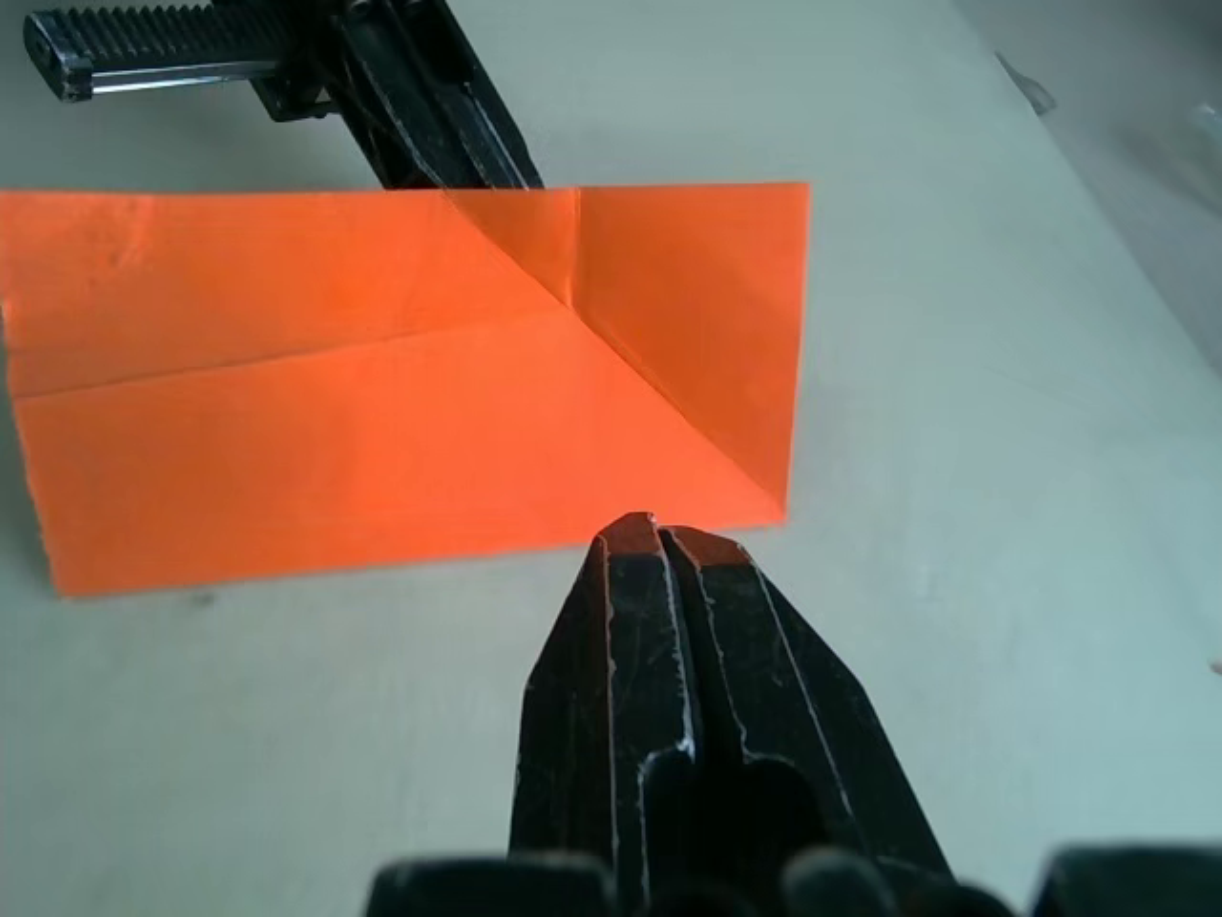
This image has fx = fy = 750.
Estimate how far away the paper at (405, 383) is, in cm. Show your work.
Physical size ≈ 7.1 cm
Opposite edges: (403, 193), (407, 560)
Size in pixels = sqrt((407 - 403)^2 + (560 - 193)^2) = 367 px
Distance = focal length * physical size / size in pixels = 750 * 7.1 / 367 = 14.5 cm
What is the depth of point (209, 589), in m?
0.14
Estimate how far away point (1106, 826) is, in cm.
15.4
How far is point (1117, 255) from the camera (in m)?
0.26
